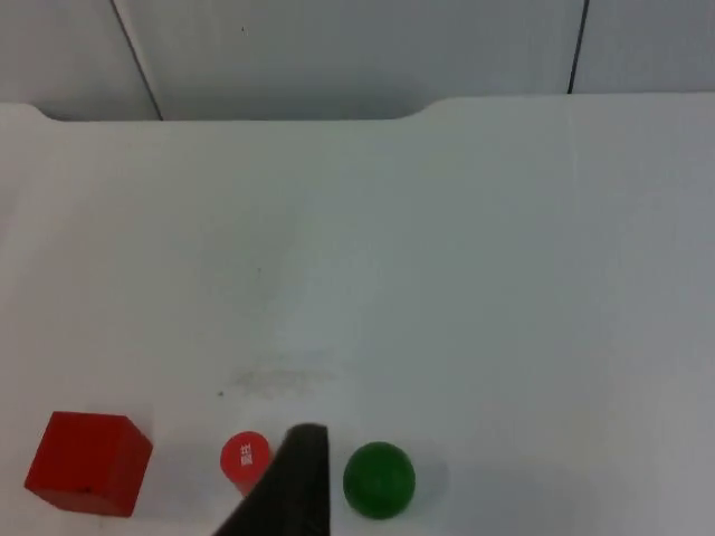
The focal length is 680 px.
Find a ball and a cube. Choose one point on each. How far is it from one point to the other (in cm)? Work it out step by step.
Ball: pixel (380, 480), depth ≈ 39.4 cm
Cube: pixel (87, 461), depth ≈ 40.4 cm
Offset across the image ≈ 17.2 cm
Depth offset = 40.4 - 39.4 = 1.0 cm
Distance = sqrt(offset across the image^2 + depth offset^2) = sqrt(17.2^2 + 1.0^2) = 17.2 cm
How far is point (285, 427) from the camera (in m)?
0.457
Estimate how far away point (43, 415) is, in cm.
48.0
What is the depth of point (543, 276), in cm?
50.9
